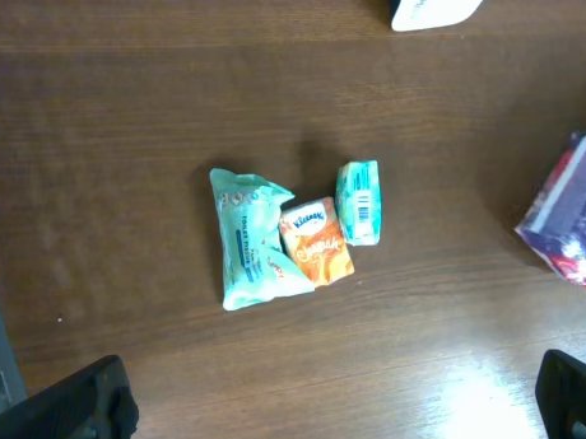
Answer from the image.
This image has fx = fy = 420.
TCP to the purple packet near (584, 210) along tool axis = 29.3 cm
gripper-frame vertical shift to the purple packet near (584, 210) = down: 8.5 cm
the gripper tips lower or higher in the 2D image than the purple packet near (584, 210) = lower
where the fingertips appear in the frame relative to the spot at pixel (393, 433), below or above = above
